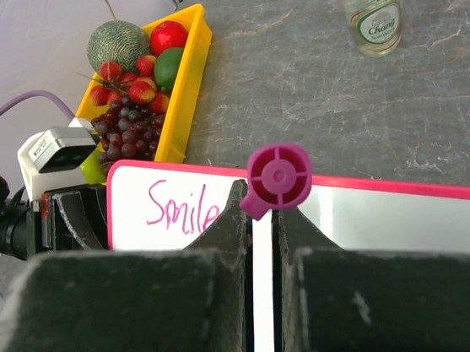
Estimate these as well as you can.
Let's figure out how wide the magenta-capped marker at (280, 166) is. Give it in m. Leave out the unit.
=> 0.019
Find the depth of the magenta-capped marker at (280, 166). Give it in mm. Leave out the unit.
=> 94
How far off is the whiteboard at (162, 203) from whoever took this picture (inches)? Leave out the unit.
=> 10.6
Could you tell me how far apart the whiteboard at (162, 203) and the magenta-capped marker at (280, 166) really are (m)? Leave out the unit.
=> 0.202
